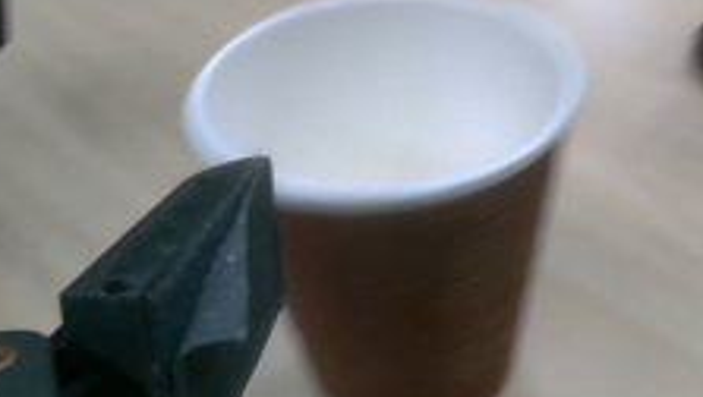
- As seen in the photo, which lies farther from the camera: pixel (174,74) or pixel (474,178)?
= pixel (174,74)
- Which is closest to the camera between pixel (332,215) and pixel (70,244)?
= pixel (332,215)
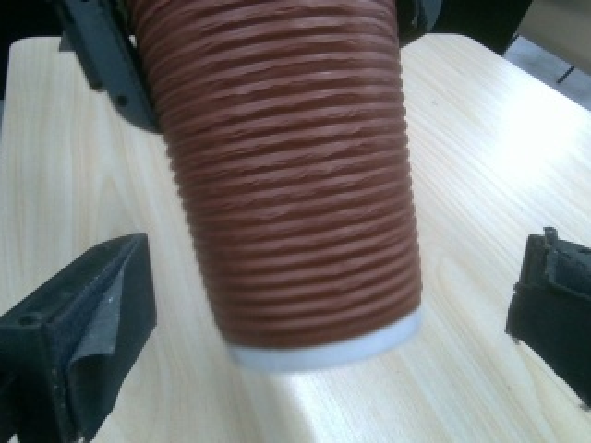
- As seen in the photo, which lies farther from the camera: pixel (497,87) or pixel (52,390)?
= pixel (497,87)
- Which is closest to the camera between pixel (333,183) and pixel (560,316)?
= pixel (560,316)
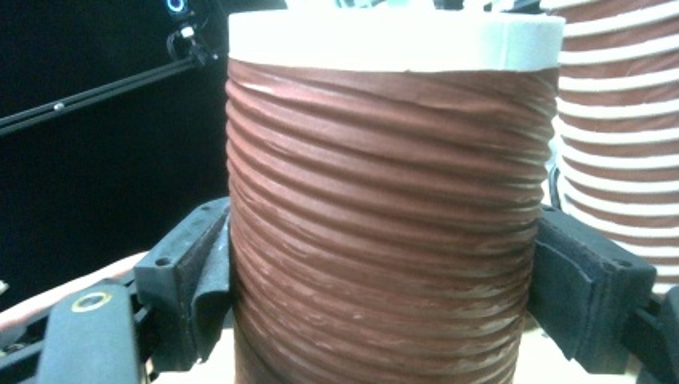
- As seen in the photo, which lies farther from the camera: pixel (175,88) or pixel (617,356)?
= pixel (175,88)
